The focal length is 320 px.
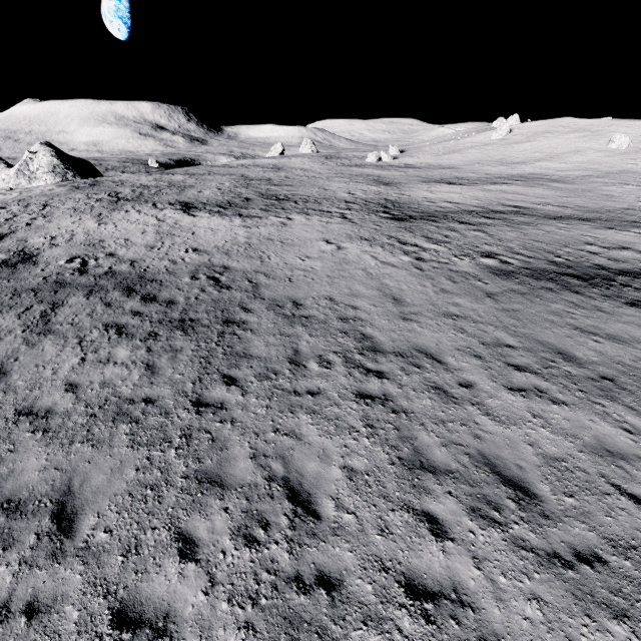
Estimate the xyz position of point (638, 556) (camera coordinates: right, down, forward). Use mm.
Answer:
(5077, 3766, 5117)

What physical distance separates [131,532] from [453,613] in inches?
202

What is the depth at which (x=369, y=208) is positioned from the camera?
100 feet

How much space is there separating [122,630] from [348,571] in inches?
124

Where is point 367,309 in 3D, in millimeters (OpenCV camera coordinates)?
(1808, -408, 12445)

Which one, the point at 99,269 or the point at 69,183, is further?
the point at 69,183

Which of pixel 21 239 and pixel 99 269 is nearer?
pixel 99 269

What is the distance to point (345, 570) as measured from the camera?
492cm

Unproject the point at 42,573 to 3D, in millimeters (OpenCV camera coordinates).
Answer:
(-4211, 3831, 4855)

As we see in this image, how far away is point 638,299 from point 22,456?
21.0 meters

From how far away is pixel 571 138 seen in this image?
206ft

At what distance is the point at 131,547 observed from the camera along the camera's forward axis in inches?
204

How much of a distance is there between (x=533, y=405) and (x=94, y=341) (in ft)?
42.5

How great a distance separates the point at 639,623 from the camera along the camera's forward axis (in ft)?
14.5

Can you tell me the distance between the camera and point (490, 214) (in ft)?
93.9

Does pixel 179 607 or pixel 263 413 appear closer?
pixel 179 607

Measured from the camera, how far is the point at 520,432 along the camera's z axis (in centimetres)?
729

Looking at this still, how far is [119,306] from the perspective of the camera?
1248 centimetres

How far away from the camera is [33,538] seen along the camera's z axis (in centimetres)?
528

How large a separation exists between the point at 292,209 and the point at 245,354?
22965mm

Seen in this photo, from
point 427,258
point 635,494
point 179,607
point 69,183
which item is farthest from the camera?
point 69,183

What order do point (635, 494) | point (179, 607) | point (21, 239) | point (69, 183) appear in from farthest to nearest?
point (69, 183) > point (21, 239) > point (635, 494) > point (179, 607)

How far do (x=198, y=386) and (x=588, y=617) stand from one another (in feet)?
27.6
